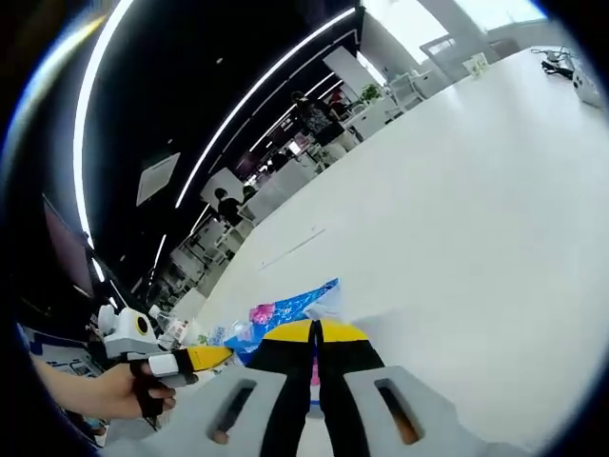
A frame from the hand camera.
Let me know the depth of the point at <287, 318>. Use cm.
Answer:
17 cm or so.
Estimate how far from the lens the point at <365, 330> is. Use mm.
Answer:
The depth is 171 mm.
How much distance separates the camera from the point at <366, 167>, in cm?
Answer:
About 53 cm from the camera.
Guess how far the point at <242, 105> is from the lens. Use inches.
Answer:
Roughly 125 in from the viewpoint.
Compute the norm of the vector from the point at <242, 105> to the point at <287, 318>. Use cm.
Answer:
Estimated: 418 cm.
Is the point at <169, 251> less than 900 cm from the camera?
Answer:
Yes.
